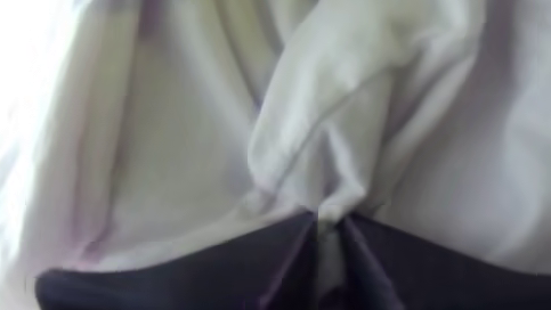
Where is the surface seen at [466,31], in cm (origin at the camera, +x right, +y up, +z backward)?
(5.2, 3.4, -9.5)

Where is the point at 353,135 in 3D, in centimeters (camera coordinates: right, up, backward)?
(2.0, 0.5, -9.9)

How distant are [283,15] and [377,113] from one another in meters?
0.046

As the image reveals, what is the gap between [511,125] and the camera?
97 millimetres

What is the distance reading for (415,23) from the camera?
0.325ft

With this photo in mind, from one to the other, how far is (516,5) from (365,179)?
7.4cm

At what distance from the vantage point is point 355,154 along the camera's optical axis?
100mm

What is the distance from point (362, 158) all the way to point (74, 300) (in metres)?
0.077

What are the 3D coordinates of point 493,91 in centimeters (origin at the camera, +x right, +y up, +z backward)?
(6.3, 1.8, -10.0)

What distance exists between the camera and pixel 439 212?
0.100m

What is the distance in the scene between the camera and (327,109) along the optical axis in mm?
98

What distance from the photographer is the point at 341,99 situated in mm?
97

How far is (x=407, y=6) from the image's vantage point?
10.0 cm

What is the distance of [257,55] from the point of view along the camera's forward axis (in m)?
0.125

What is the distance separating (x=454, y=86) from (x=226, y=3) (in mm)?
80

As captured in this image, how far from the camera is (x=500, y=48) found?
10.1 cm
